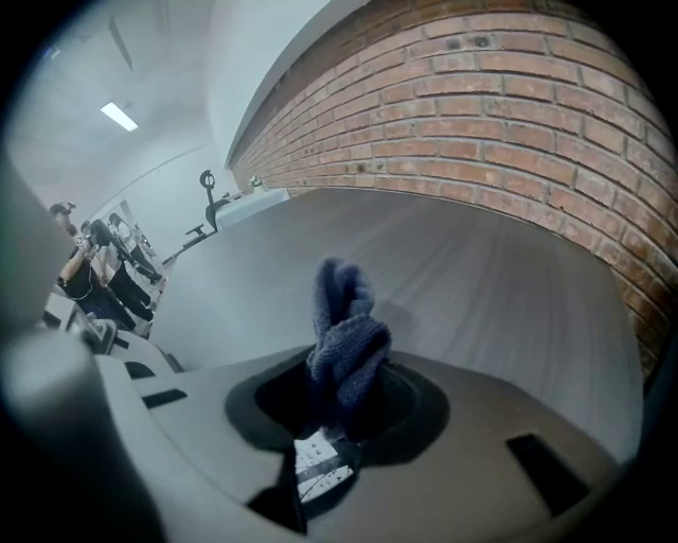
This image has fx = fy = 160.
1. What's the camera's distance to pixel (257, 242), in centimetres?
Roughly 40.8 centimetres
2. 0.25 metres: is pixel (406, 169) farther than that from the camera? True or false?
True
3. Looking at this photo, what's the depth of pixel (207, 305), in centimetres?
Roughly 24.2 centimetres
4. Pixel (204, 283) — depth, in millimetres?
Roughly 303 millimetres
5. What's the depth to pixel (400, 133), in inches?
Roughly 15.4 inches
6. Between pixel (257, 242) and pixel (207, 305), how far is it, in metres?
Roughly 0.219 metres
